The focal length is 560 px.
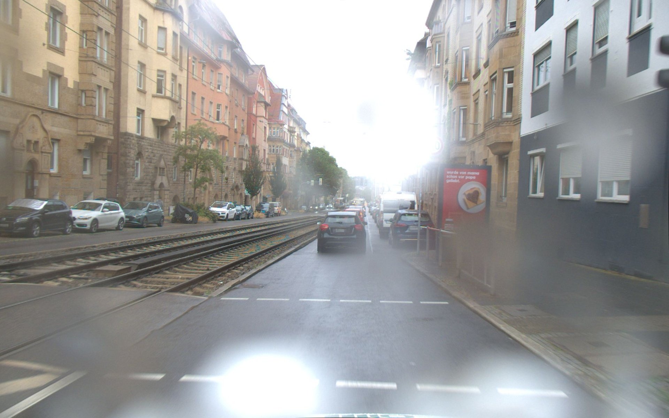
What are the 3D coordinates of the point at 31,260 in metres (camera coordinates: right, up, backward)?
(-7.33, -1.24, -13.37)

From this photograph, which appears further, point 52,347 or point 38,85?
point 38,85

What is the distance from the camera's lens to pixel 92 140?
33.6 metres

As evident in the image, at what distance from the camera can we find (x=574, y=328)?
6627 mm

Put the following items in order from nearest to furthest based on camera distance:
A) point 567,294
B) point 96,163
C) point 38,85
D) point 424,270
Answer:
point 567,294 < point 424,270 < point 38,85 < point 96,163

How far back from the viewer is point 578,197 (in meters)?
15.3

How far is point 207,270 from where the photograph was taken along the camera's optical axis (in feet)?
46.4

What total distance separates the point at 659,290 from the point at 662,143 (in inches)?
124

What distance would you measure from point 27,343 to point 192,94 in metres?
51.1

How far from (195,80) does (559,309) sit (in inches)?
2051

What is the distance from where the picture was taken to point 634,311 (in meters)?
7.66

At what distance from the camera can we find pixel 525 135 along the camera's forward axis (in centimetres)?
2098

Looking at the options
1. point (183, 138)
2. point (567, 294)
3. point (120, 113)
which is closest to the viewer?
point (567, 294)

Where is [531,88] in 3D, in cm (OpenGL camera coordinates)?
(695, 405, -2045)

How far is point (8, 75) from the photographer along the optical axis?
27.2 m

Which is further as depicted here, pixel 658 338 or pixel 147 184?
pixel 147 184

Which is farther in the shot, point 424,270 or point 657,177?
point 424,270

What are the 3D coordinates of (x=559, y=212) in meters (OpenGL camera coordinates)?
(6.67, -0.20, -17.13)

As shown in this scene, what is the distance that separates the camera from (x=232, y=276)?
12.9 meters

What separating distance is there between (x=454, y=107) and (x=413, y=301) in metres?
27.2

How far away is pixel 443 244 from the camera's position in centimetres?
1461

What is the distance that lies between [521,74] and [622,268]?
1114 centimetres

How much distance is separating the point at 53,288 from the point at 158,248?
8353 mm
